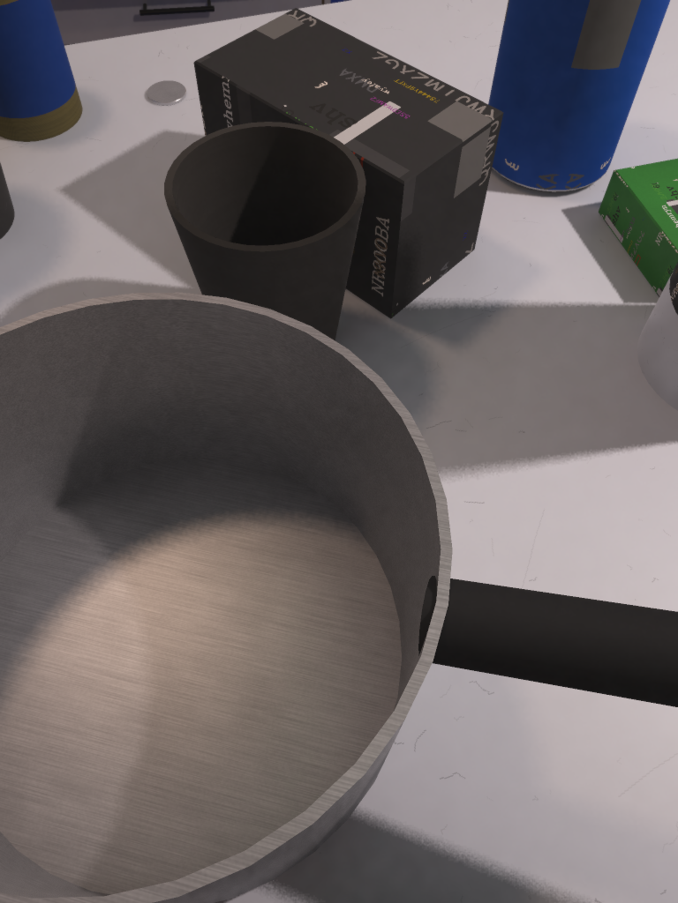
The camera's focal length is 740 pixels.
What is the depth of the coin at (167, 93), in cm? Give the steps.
Actual size ≈ 2.4 cm
Endpoints: (146, 93), (185, 93)
Apparent size = 185 − 146 = 39 px
Distance = focal length × actual size / apparent size = 740 × 2.4 / 39 = 45.5 cm
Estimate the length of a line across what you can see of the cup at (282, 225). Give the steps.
Actual size ≈ 7.1 cm
Endpoints: (166, 201), (355, 240)
Apparent size = √((355 − 166)² + (240 − 201)²) = 193 px
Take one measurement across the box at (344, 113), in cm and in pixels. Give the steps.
Actual size ≈ 14.8 cm
Endpoints: (263, 25), (471, 251)
Apparent size = √((471 − 263)² + (251 − 25)²) = 307 px
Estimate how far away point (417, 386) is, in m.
0.34
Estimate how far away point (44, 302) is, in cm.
36.4
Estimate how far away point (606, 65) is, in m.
0.35
